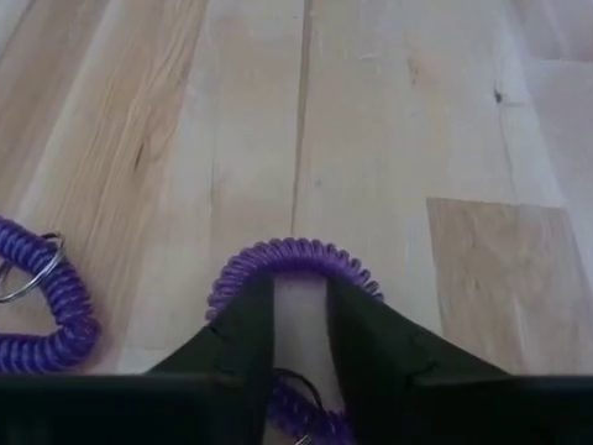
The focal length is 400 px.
(1) Work out how much farther the spot at (293,401) lies from the camera than the spot at (241,351) does.
Solution: Around 2.6 cm deeper.
(2) Tell me the distance from the viewpoint to the spot at (88,85).
Solution: I'd estimate 12.9 cm.
(3) Estimate how far the spot at (366,326) lies from the spot at (320,215) in the physical scene.
Solution: They're about 4.4 cm apart.
(4) Report the depth value at the spot at (320,215).
Solution: Around 11.5 cm.
(5) Camera distance of the spot at (294,63)?
Solution: Looks like 14.0 cm.
(6) the depth at the spot at (366,326)?
Solution: Roughly 7.7 cm.
